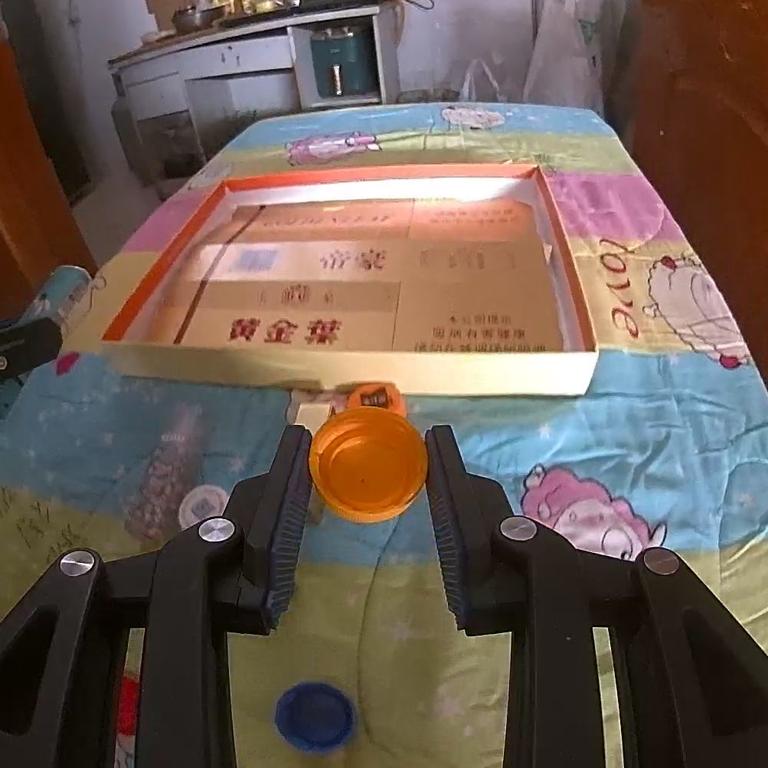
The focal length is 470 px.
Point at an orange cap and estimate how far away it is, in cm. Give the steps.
Pixel: (370, 465)
Endpoints: (326, 504), (408, 422)
Apparent span = √((408 - 326)² + (504 - 422)²) = 116 px
Physical span ≈ 3.0 cm
Depth = focal length × physical span / apparent span = 470 × 3.0 / 116 = 12.2 cm
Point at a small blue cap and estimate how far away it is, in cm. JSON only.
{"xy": [314, 717], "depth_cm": 13.1}
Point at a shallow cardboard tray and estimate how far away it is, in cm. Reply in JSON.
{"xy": [351, 364], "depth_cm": 24.7}
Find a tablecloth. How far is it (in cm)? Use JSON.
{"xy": [649, 421], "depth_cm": 21.8}
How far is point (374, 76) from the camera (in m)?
1.680
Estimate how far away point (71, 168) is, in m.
2.366
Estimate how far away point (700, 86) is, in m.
0.613
